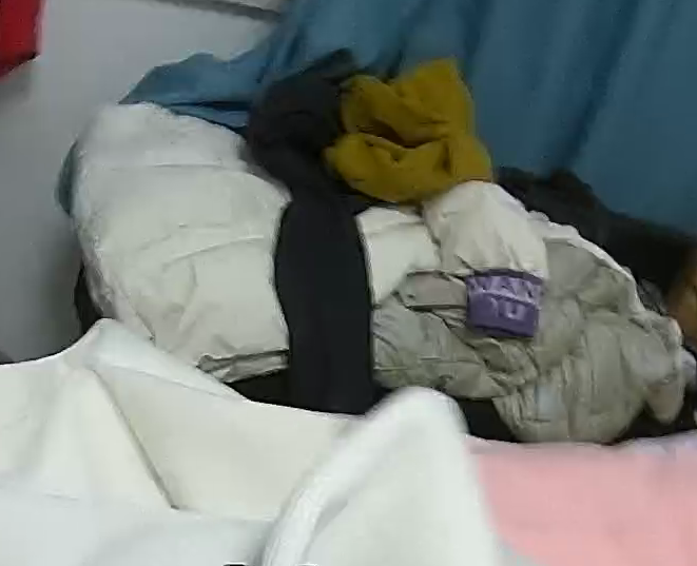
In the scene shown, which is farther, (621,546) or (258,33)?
(258,33)

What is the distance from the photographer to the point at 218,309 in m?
0.91

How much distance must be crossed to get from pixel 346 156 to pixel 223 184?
0.18 m

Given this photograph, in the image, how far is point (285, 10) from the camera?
1304 mm

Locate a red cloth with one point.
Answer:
[11,20]

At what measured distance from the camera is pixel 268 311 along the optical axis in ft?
3.10

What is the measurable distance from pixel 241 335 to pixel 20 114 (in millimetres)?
791

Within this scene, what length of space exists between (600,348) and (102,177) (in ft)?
2.40

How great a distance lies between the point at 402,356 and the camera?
1.01m

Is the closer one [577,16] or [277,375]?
[277,375]

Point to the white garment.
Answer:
[349,485]

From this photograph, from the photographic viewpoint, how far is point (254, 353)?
0.93 m

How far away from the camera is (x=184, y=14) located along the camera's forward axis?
1.41m

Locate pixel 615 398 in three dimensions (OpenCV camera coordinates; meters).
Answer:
(0.384, 0.157, 1.087)

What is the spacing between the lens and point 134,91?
1.33m

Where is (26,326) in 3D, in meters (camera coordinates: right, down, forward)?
(-0.663, 0.078, 1.551)

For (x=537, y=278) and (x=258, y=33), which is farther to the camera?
(x=258, y=33)

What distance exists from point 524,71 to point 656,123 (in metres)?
0.32

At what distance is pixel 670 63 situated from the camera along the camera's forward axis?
1543 millimetres
